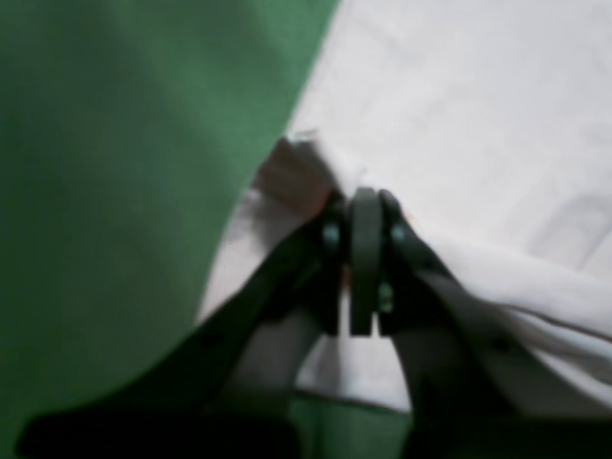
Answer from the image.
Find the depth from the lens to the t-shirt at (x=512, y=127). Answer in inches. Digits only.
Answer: 6.6
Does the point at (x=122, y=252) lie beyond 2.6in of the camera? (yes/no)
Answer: yes
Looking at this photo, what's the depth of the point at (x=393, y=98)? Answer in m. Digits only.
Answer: 0.161
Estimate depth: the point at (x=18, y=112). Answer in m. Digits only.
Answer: 0.146
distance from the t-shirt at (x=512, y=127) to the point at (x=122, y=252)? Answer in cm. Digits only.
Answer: 19.2
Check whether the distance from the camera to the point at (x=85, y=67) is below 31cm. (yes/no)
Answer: yes
